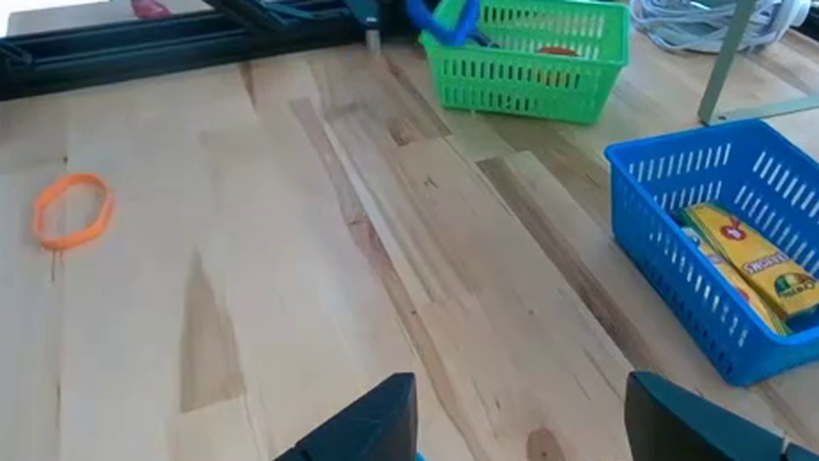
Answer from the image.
1. Would it be wrong to say the blue basket at (733, 164) is in the left half of the picture?
yes
2. If the photo were rotated a quarter turn clockwise, would the blue basket at (733, 164) end up nearer the top or bottom?
bottom
